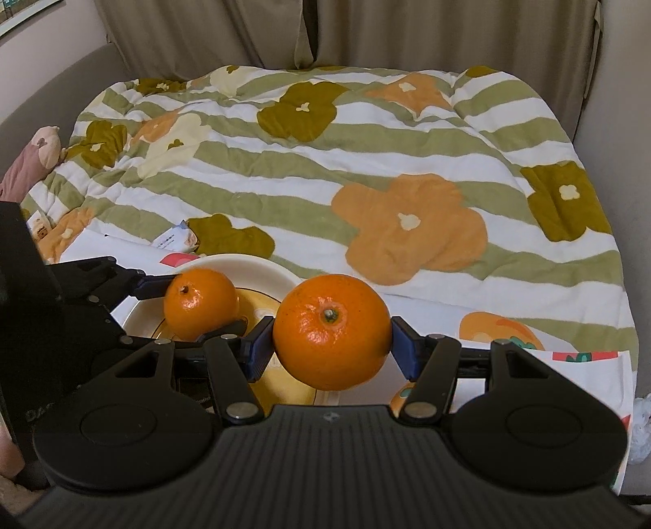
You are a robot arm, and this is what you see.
depth order pixel (515,146) vs pixel (188,134) - farther: Pixel (188,134)
point-to-point distance pixel (575,270)–pixel (464,318): 31.6 centimetres
pixel (182,61) depth estimate: 111.9 centimetres
camera range gap pixel (461,234) over pixel (464,318): 22.7 centimetres
